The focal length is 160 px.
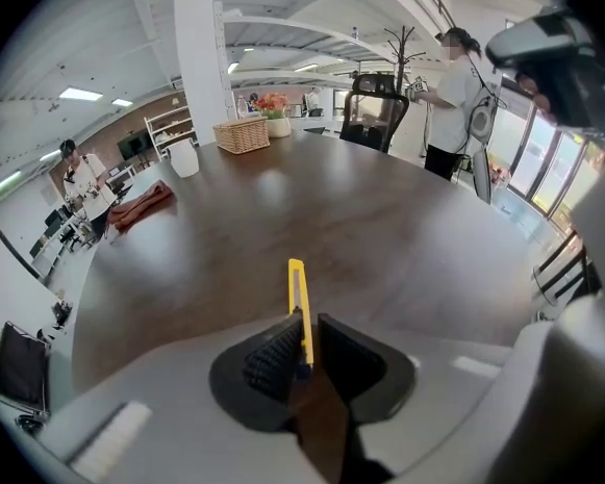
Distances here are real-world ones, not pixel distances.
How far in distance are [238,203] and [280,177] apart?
0.10 metres

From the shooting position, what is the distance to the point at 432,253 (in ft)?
0.49

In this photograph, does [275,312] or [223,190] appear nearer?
[275,312]

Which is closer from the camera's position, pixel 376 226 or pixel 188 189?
pixel 376 226

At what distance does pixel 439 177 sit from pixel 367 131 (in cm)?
87.8

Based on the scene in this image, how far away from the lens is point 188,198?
0.854 ft

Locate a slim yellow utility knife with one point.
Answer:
[298,303]

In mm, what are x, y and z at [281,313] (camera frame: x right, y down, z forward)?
(-18, 61, 127)

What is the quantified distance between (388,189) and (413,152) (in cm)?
488.8

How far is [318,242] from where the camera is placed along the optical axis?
0.17 m

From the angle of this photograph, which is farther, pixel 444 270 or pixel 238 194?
pixel 238 194

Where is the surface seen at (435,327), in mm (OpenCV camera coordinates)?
(113, 74, 99)

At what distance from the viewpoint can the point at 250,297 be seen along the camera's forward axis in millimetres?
131

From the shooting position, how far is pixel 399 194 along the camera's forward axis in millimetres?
240

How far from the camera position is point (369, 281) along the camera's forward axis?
13.6cm

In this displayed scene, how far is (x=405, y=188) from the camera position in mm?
253

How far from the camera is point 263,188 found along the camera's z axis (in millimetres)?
261

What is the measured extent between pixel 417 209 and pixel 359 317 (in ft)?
0.65
